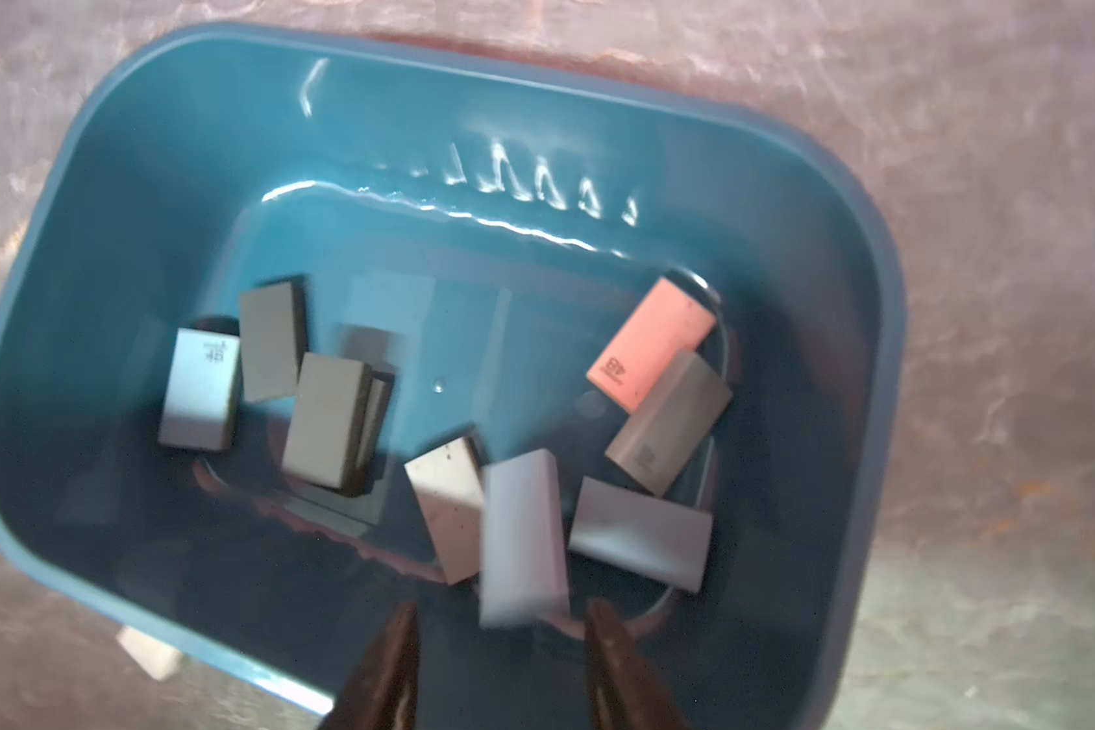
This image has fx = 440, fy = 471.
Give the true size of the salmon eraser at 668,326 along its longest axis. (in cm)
4.5 centimetres
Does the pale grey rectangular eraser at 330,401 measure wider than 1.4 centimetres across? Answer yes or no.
yes
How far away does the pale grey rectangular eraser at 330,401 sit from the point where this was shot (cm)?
16.3 centimetres
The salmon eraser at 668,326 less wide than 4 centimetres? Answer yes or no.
yes
